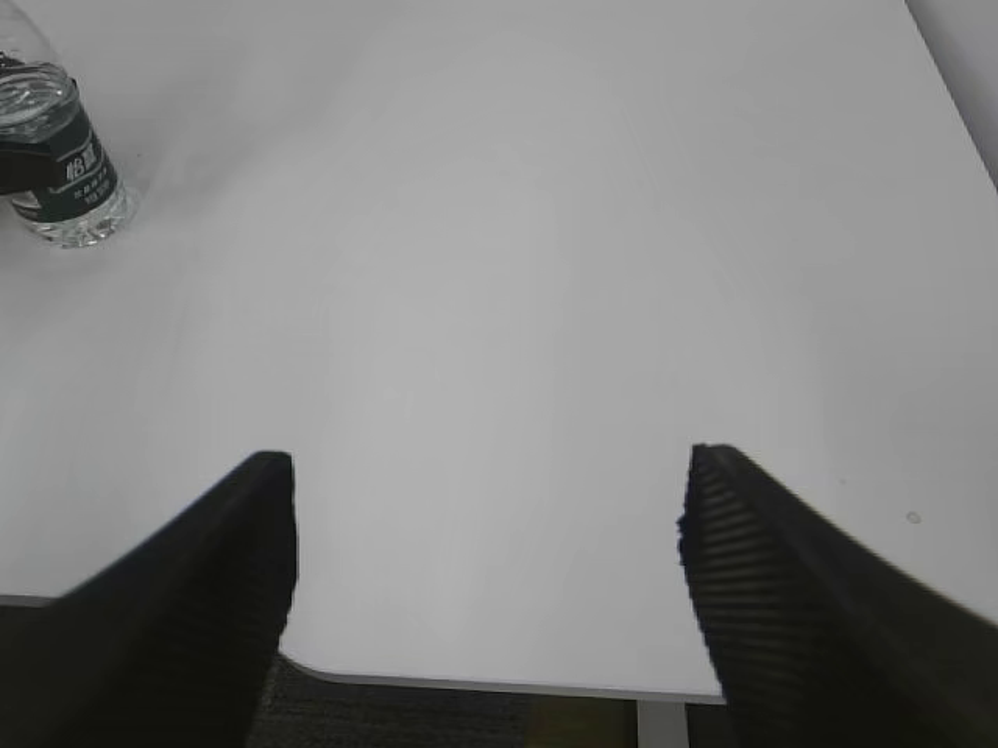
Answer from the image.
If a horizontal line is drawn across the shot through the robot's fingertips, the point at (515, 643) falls below it.
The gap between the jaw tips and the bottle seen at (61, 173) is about 38 centimetres.
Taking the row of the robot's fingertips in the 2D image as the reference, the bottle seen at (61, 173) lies above it.
